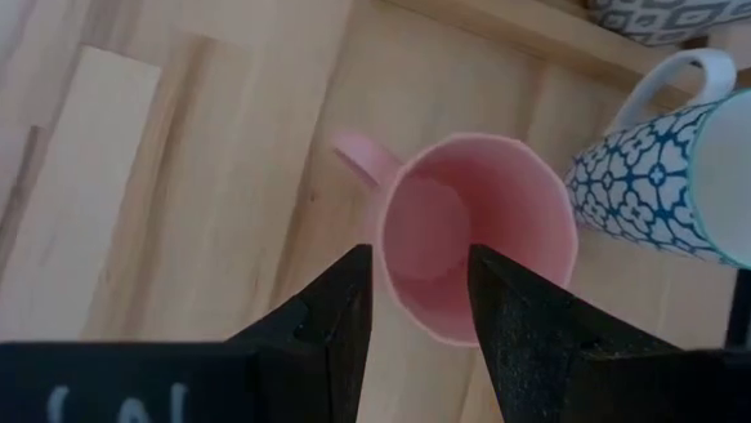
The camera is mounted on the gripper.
Should the hand be moved left or right to match up with the handle at (714, 59)? Use a full sentence. Aligning the TCP with the handle at (714, 59) requires a shift to the right.
Please tell me how far I should go up or down in the tool frame to center on the handle at (714, 59). Use a full sentence. To line the gripper up with the handle at (714, 59) in its own frame, it must move 4.8 cm up.
How far do I shift left or right to line up with the patterned mug at (683, 185)? Use a full sentence. Relative to the jaws, the side-to-side position of the patterned mug at (683, 185) is 12.4 cm right.
If the hand keeps moving straight where it points, how far until the fingertips are level with the pink mug at (477, 192)? Use a full sentence. For the fingertips to be even with the pink mug at (477, 192), the arm must advance 13.4 cm.
So if I just push forward from here, do I pass within 3.2 cm of the pink mug at (477, 192)? no
How far forward of the tool tip is the handle at (714, 59), along the tool axis? Use a full sentence. The gripper's remaining advance to be level with the handle at (714, 59) is 11.9 cm.
